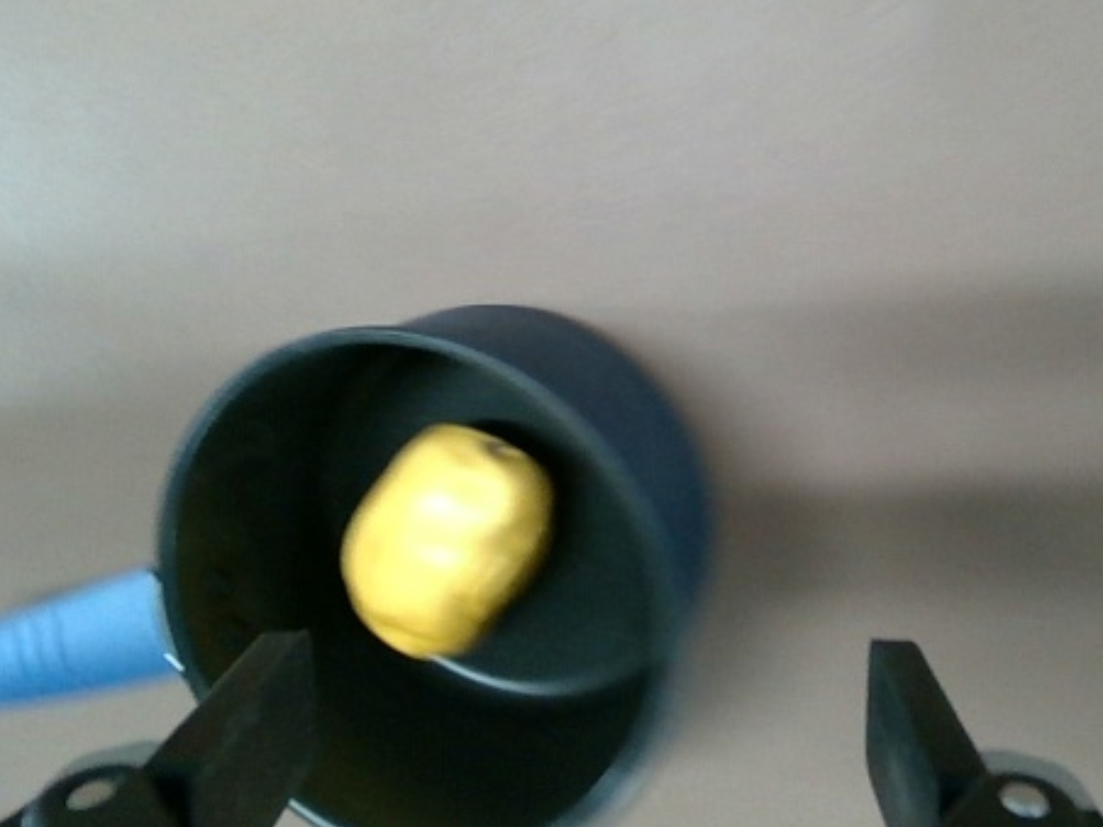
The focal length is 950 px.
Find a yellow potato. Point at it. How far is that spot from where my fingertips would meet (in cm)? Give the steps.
Where the fingertips would meet: pixel (597, 657), depth ≈ 16.4 cm
Yellow potato: pixel (450, 530), depth ≈ 31.3 cm
Ahead = object depth - fingertip depth = 31.3 - 16.4 = 14.9 cm
Right of the fingertips ≈ -5.9 cm
Down from the fingertips ≈ 1.2 cm
Total distance = sqrt(ahead^2 + right^2 + down^2) = sqrt(14.9^2 + (-5.9)^2 + 1.2^2) = 16.1 cm
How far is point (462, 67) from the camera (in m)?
0.336
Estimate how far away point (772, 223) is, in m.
0.316
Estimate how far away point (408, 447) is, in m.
0.330
